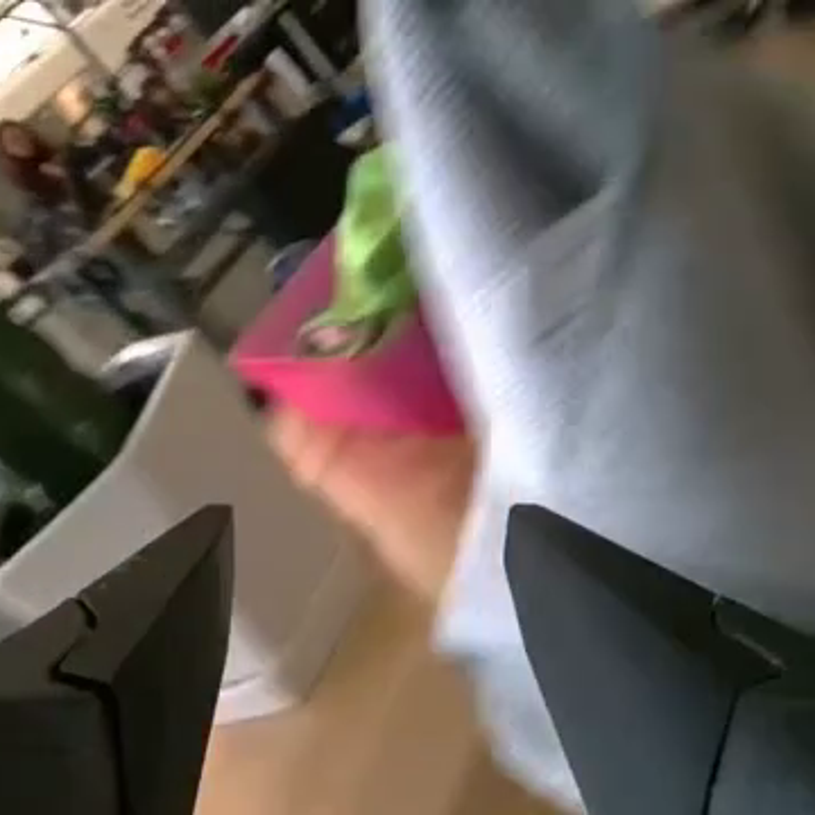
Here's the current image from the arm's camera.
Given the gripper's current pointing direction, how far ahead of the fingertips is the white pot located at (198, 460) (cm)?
approx. 16.3 centimetres
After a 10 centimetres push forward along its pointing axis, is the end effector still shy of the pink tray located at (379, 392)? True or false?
true
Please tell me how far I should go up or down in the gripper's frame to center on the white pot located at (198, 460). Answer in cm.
down: 5.8 centimetres
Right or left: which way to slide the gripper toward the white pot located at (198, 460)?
left
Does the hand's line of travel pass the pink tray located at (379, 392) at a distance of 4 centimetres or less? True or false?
false
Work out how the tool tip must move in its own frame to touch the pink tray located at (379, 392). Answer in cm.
right: 2.2 centimetres, down: 6.7 centimetres and forward: 27.3 centimetres
